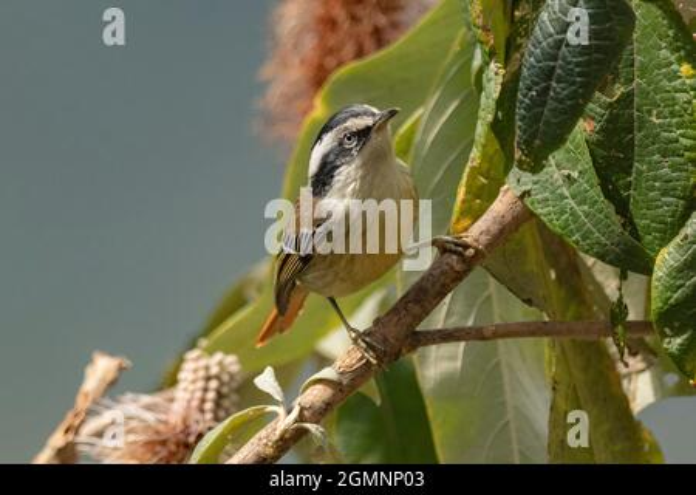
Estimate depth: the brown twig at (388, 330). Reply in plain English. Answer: The range from the camera to the brown twig at (388, 330) is 0.757 m.
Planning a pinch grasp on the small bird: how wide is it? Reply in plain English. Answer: In reality, the small bird is 0.050 m wide.
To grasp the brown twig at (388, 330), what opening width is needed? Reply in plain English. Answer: A gripper closing on the brown twig at (388, 330) needs an opening of about 0.016 m.
